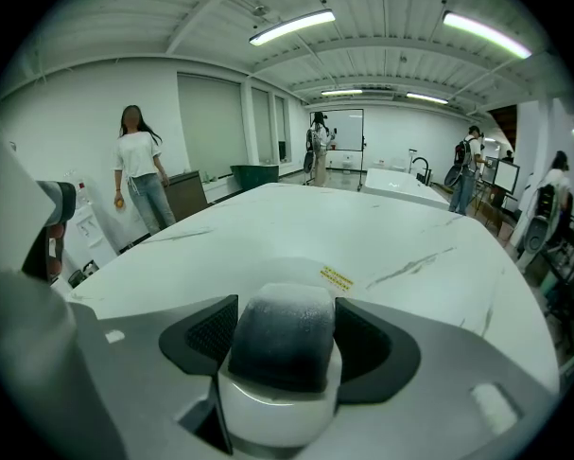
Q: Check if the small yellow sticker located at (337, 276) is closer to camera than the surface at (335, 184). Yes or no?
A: yes
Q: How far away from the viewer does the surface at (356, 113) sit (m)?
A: 2.239 m
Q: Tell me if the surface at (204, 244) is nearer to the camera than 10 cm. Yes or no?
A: no
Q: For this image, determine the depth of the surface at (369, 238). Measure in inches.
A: 8.2 in
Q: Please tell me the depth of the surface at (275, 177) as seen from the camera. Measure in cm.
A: 304.6 cm
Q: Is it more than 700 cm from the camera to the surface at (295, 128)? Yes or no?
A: no
